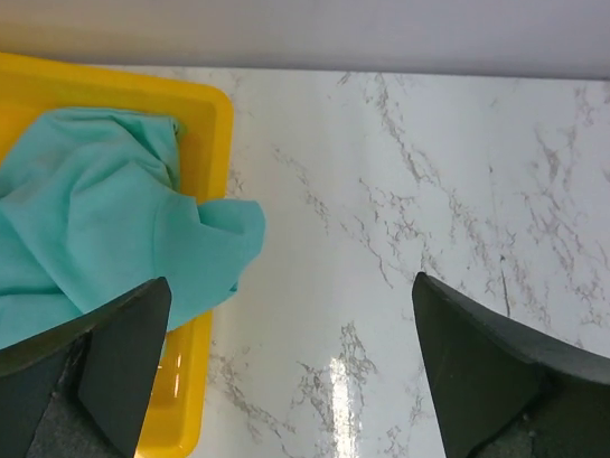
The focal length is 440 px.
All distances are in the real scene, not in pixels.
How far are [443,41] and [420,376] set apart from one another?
0.283 metres

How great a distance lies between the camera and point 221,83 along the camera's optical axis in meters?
0.363

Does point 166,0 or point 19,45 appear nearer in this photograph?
point 166,0

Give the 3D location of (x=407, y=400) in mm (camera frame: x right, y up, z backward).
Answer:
(87, -145, -369)

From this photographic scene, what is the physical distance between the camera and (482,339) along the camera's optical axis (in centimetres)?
9.5

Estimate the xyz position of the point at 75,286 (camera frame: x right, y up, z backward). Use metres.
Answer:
(-0.150, -0.037, -0.281)

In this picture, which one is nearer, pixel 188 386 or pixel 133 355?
pixel 133 355

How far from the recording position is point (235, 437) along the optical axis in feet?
1.097

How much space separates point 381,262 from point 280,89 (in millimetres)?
172

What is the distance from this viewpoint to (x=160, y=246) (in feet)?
0.895

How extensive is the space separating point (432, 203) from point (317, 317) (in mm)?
146

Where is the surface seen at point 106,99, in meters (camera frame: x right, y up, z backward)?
(-0.144, 0.094, -0.313)

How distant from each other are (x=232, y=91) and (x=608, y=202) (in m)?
0.381

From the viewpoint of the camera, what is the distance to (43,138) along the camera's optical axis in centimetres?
31.6

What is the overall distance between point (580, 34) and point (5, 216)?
473mm

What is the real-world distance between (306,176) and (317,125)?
0.150 feet

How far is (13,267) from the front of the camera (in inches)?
11.68

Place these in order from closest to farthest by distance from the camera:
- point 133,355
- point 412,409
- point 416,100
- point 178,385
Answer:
1. point 133,355
2. point 178,385
3. point 412,409
4. point 416,100

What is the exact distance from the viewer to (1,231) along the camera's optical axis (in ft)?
0.979

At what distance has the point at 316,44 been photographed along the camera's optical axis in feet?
1.165

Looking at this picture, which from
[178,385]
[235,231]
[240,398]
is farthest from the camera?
[240,398]

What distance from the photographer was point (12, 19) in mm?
289

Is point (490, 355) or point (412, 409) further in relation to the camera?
point (412, 409)
